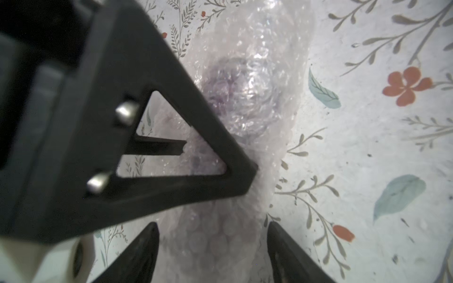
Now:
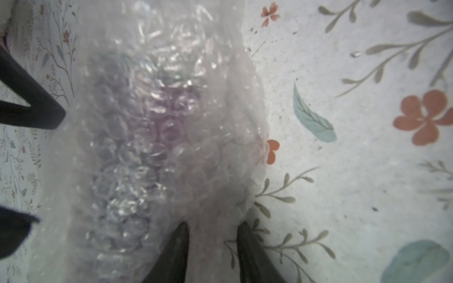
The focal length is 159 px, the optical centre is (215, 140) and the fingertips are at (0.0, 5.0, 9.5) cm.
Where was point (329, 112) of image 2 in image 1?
[335, 87]
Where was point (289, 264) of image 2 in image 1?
[302, 205]
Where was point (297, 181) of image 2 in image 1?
[310, 139]
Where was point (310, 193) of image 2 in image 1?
[320, 147]
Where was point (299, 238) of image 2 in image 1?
[311, 182]
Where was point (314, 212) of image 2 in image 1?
[322, 162]
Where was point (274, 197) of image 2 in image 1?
[291, 153]
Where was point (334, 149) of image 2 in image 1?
[339, 113]
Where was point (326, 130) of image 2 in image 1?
[333, 99]
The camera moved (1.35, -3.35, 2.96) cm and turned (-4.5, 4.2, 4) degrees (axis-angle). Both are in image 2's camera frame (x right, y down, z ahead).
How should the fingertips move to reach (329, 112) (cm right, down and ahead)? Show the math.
In image 1: (335, 87)
Lens distortion: small
Corrected for the turn = (335, 87) rotated by (4.5, -4.2, -4) degrees = (317, 68)
Parallax in y = 68 - 112 = -44 px
Pixels from centre = 68 - 140 = -72 px
Depth = (focal length * move down - pixels from centre * move ahead) / parallax = (159 * (-3.35) - (-72) * 2.96) / (-44) = (-532.65 - (-213.12)) / (-44) = -319.53 / (-44) = 7.3 cm
Right of the camera = (x - centre x) * depth / focal length = (329 - 215) * 7.3 / 159 = 5.2 cm
Down from the camera = (y - centre y) * depth / focal length = (112 - 140) * 7.3 / 159 = -1.3 cm
Offset = (right, down, depth) - fingertips = (5.2, -1.3, 7.3) - (0.0, 5.0, 9.5) = (5.2, -6.3, -2.2) cm
Is that point where the fingertips would close? no
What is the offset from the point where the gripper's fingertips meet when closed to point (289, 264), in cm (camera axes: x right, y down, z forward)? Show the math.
In image 1: (302, 205)
Lens distortion: small
Corrected for the turn = (302, 205) rotated by (4.5, -4.2, -4) degrees = (289, 183)
Parallax in y = 183 - 264 = -81 px
Pixels from centre = 183 - 140 = 43 px
Depth = (focal length * move down - pixels from centre * move ahead) / parallax = (159 * (-3.35) - 43 * 2.96) / (-81) = (-532.65 - 127.28) / (-81) = -659.93 / (-81) = 8.1 cm
Right of the camera ≈ 3.8 cm
Down from the camera ≈ 6.0 cm
Offset = (right, down, depth) - fingertips = (3.8, 6.0, 8.1) - (0.0, 5.0, 9.5) = (3.8, 1.0, -1.4) cm
Is that point where the fingertips would close? maybe
